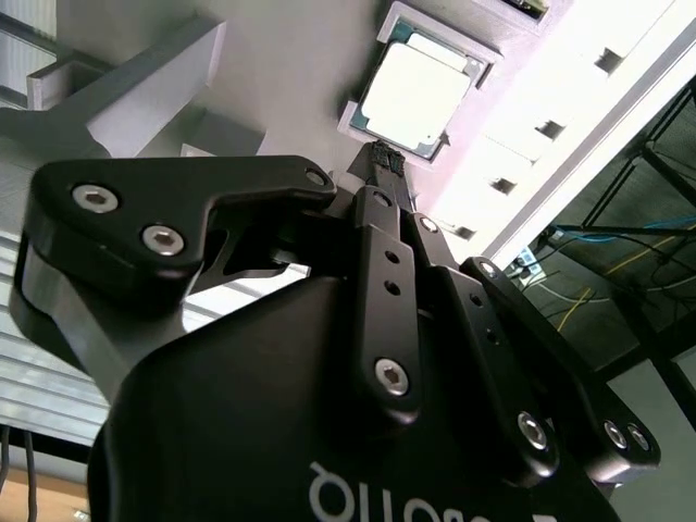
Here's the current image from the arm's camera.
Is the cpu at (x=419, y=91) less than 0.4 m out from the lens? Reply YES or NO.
YES.
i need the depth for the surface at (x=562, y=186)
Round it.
0.25 m.
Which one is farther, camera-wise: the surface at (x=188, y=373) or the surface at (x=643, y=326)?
The surface at (x=643, y=326).
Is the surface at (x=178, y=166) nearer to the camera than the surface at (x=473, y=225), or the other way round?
The surface at (x=178, y=166).
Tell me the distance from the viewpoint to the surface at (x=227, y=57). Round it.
0.21 m.
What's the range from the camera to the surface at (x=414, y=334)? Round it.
0.08 m.
